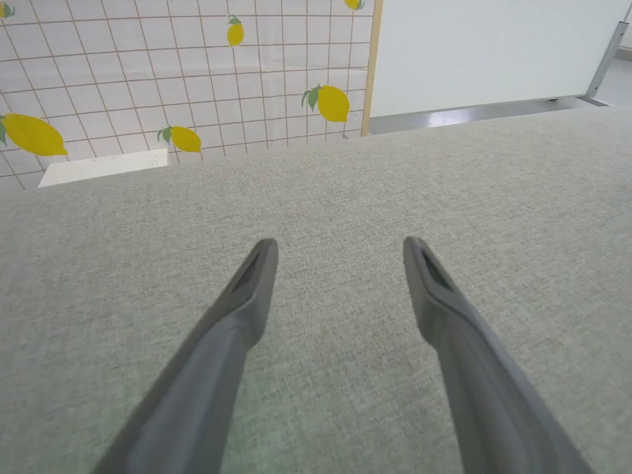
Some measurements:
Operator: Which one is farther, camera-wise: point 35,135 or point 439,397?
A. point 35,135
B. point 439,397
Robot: A. point 35,135
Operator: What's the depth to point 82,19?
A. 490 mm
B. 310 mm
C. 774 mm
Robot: A. 490 mm
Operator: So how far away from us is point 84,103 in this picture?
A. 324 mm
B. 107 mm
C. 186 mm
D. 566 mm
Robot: D. 566 mm
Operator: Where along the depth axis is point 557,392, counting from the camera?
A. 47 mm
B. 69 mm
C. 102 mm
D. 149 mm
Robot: C. 102 mm
